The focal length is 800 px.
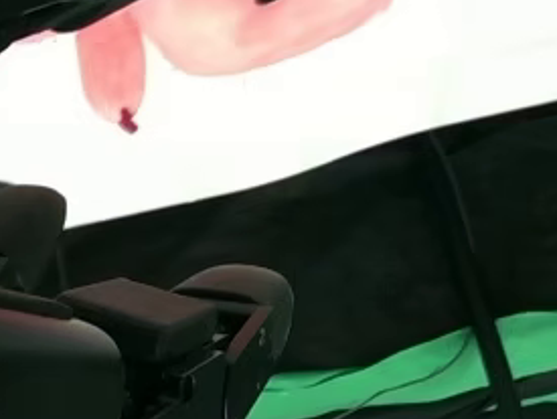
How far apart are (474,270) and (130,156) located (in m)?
0.492

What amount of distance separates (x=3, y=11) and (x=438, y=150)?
83.3 cm

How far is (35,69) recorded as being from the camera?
1.298 feet

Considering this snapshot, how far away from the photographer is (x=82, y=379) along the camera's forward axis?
0.264 ft

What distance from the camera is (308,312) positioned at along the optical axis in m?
0.939

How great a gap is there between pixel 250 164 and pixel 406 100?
0.360 feet

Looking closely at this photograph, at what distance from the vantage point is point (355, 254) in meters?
0.938

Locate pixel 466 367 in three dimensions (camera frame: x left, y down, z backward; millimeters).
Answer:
(-203, 173, -938)

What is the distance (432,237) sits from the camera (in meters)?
0.930

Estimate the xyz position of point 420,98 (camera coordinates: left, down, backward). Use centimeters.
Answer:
(-8.9, -7.2, -52.9)

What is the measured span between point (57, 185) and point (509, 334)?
1.853 ft

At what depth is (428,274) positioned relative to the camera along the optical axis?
931 mm

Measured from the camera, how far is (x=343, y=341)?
0.939 meters

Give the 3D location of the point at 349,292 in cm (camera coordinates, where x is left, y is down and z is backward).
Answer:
(-7.7, 9.3, -93.8)

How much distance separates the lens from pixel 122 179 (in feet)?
1.713

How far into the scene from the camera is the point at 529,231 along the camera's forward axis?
898mm

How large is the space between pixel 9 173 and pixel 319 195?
49.7cm

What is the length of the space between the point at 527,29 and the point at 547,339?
0.518 meters
